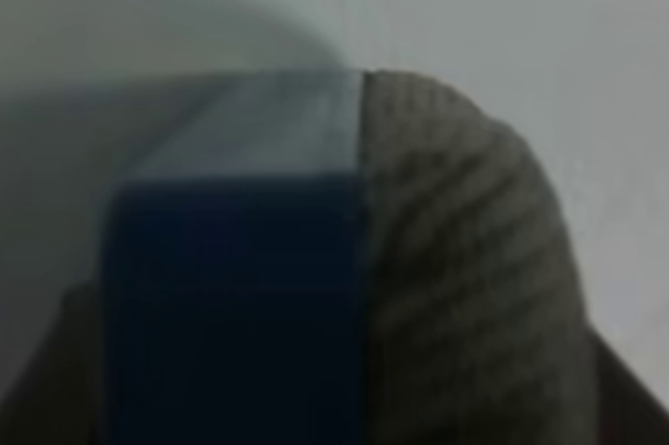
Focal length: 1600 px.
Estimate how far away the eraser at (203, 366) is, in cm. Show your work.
True span ≈ 1.4 cm
Edges: (101, 366), (364, 366)
Span in the image = 364 - 101 = 263 px
Distance = focal length · true span / span in the image = 1600 · 1.4 / 263 = 8.5 cm
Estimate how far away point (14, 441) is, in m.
0.09
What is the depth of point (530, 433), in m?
0.08
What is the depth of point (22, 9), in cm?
17.1
